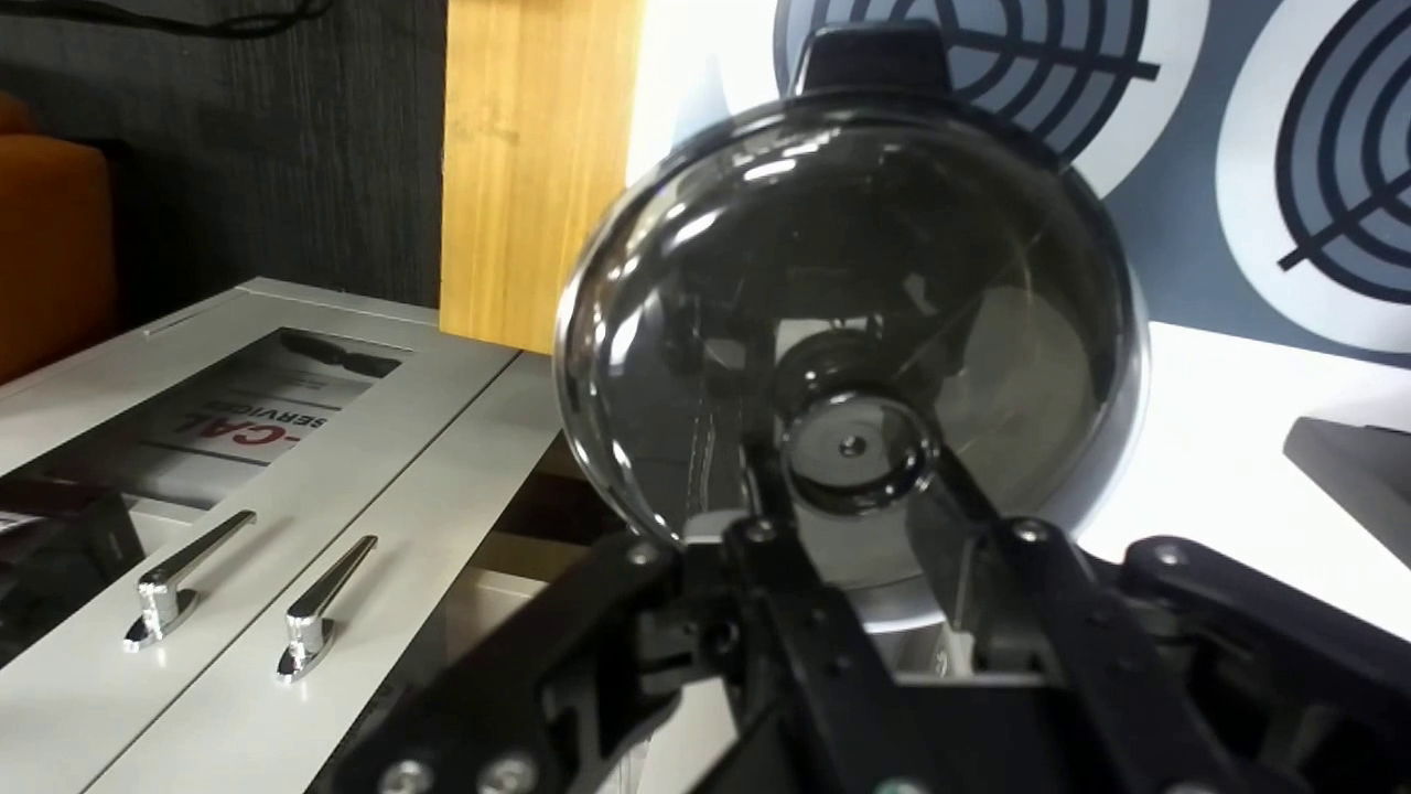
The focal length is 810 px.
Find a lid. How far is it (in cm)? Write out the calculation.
Pixel: (850, 293)
Edges: (582, 256), (1109, 402)
Size in the image = sqrt((1109 - 582)**2 + (402 - 256)**2) = 547 px
Actual size ~ 10.8 cm
Depth = focal length * actual size / size in the image = 810 * 10.8 / 547 = 16.0 cm
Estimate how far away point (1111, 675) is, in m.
0.09
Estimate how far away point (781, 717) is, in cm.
8.9
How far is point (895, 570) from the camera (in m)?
0.18
